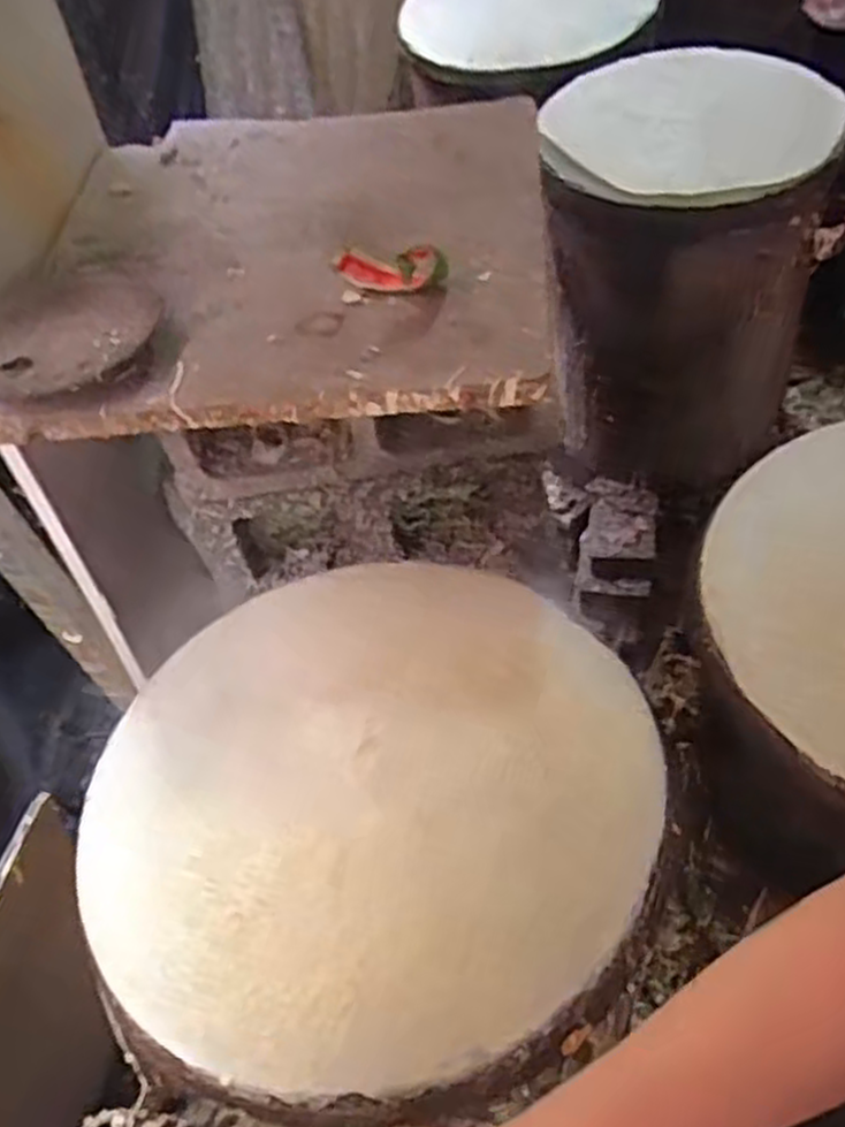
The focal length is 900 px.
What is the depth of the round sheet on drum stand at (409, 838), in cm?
59.6
